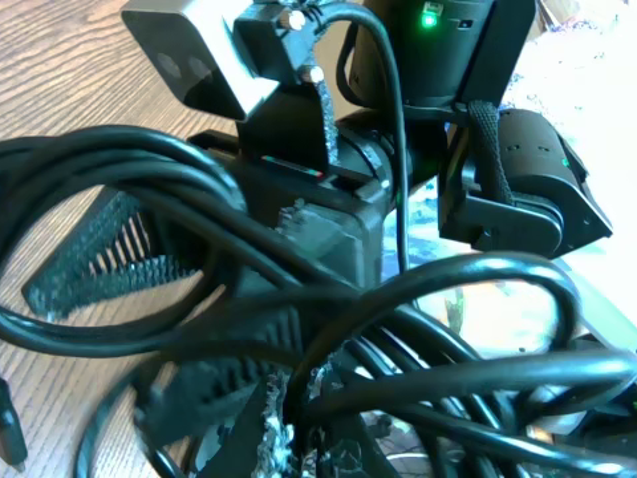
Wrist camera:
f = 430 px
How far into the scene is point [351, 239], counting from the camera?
about 13.1 centimetres

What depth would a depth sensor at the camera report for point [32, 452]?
about 32.3 centimetres

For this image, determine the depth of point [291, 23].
about 12.3 centimetres

